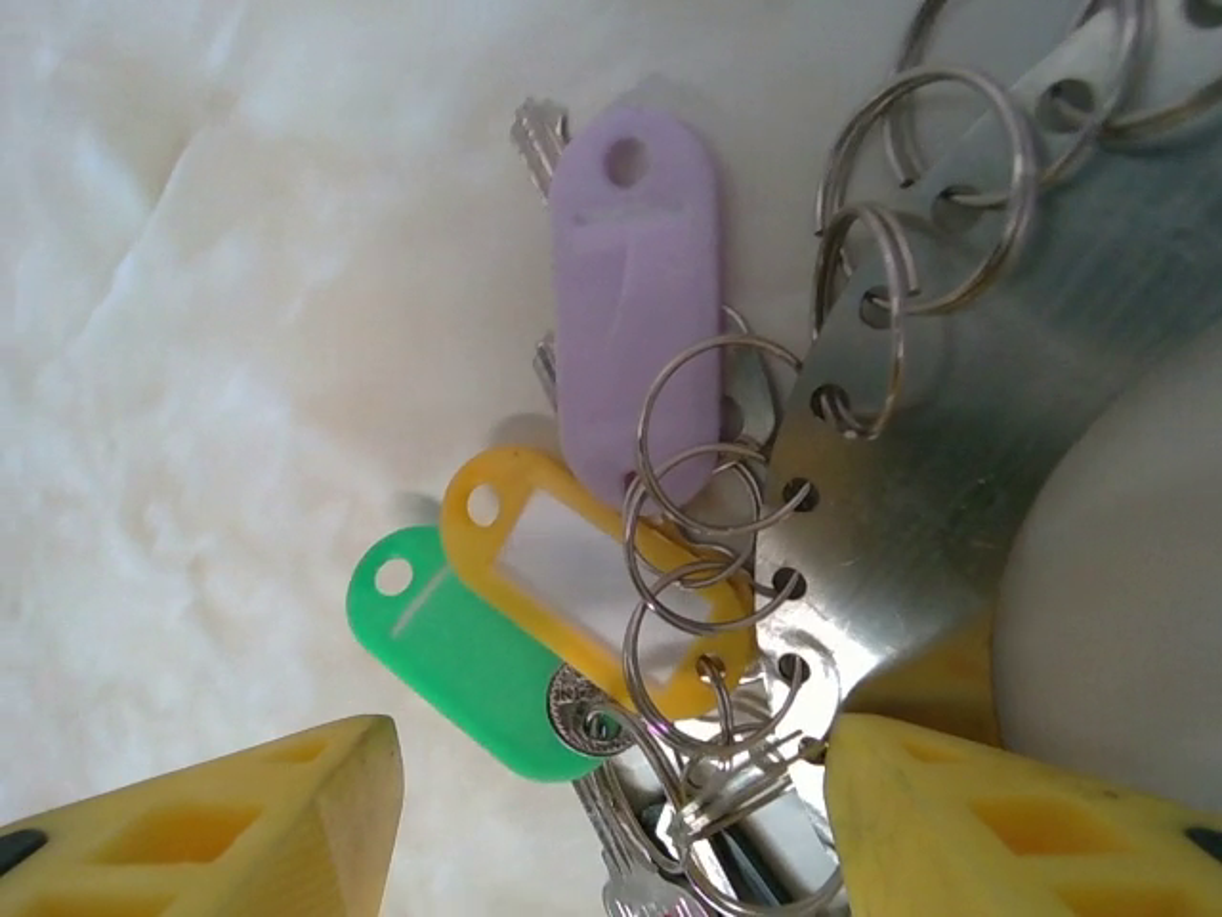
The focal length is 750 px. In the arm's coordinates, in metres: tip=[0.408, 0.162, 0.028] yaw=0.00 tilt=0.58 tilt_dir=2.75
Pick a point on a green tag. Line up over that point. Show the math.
Green tag: at (461, 654)
Where the gripper would land: (650, 716)
Error right in the picture ≈ -0.029 m
Error up in the picture ≈ 0.003 m
Picture right, in the arm's axes = (cos(yaw), sin(yaw)) = (cos(0.00), sin(0.00)) = (1.000, 0.000)
Picture up, in the arm's axes = (-sin(yaw), cos(yaw)) = (0.000, 1.000)
Move = error right × picture right + error up × picture up = -0.029 × (1.000, 0.000) + 0.003 × (0.000, 1.000) = (-0.029, 0.003) m
Target = tip + move = (0.408, 0.162) + (-0.029, 0.003) = (0.379, 0.165) m
Distance to move = √((-0.029)² + 0.003²) = 0.029 m
Lined up already (within 0.02 m)? 0.029 ≥ 0.02, so no
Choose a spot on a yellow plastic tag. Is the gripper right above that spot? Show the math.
Yellow plastic tag: at (531, 543)
Where the gripper would land: (650, 716)
Error right in the picture ≈ -0.019 m
Error up in the picture ≈ 0.021 m
Picture right, in the arm's axes = (cos(yaw), sin(yaw)) = (cos(0.00), sin(0.00)) = (1.000, 0.000)
Picture up, in the arm's axes = (-sin(yaw), cos(yaw)) = (0.000, 1.000)
Move = error right × picture right + error up × picture up = -0.019 × (1.000, 0.000) + 0.021 × (0.000, 1.000) = (-0.019, 0.021) m
Target = tip + move = (0.408, 0.162) + (-0.019, 0.021) = (0.389, 0.183) m
Distance to move = √((-0.019)² + 0.021²) = 0.028 m
Lined up (within 0.02 m)? 0.028 ≥ 0.02, so no
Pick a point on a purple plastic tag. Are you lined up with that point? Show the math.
Purple plastic tag: at (634, 186)
Where the gripper would land: (650, 716)
Error right in the picture ≈ -0.006 m
Error up in the picture ≈ 0.068 m
Picture right, in the arm's axes = (cos(yaw), sin(yaw)) = (cos(0.00), sin(0.00)) = (1.000, 0.000)
Picture up, in the arm's axes = (-sin(yaw), cos(yaw)) = (0.000, 1.000)
Move = error right × picture right + error up × picture up = -0.006 × (1.000, 0.000) + 0.068 × (0.000, 1.000) = (-0.006, 0.068) m
Target = tip + move = (0.408, 0.162) + (-0.006, 0.068) = (0.402, 0.230) m
Distance to move = √((-0.006)² + 0.068²) = 0.068 m
Lined up (within 0.02 m)? 0.068 ≥ 0.02, so no
